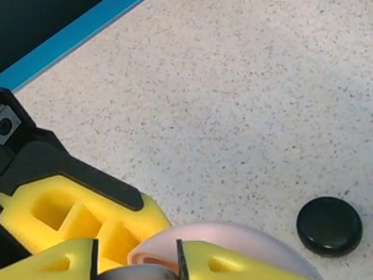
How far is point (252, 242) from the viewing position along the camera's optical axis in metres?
0.102

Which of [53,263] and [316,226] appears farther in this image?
[316,226]

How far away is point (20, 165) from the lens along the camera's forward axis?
13.3 cm

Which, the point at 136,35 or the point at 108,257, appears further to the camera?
the point at 136,35

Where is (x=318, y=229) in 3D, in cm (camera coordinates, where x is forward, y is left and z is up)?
(39.7, -10.2, -6.8)

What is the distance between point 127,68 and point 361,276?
0.352m

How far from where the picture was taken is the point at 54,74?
2.086 ft

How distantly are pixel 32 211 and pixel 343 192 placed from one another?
35.0 cm

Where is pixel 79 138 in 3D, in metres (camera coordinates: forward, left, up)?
(0.552, 0.125, 0.002)

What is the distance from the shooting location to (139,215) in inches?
4.98

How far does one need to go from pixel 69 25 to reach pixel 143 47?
164mm

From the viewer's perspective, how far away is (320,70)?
51.2 cm

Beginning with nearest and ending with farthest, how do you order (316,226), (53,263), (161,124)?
(53,263) < (316,226) < (161,124)

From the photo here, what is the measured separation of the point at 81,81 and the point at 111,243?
51.0 cm

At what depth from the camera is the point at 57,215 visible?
13.1 cm

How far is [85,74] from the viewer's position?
2.024 ft

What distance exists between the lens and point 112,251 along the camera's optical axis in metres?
0.123

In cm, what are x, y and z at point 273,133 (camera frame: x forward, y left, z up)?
(48.4, -8.3, 0.8)

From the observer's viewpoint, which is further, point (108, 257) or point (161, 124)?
point (161, 124)

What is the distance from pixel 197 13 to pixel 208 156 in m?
0.227

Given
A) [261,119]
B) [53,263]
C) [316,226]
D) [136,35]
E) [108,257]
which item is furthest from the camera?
[136,35]

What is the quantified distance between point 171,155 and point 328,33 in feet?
0.724

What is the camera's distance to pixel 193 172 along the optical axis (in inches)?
19.01
